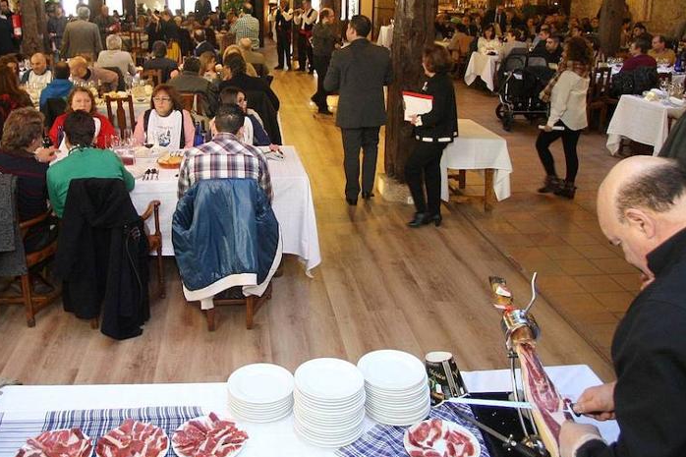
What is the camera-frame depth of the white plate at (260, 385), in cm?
180.8
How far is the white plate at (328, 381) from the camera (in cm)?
174.0
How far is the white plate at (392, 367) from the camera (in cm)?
181.8
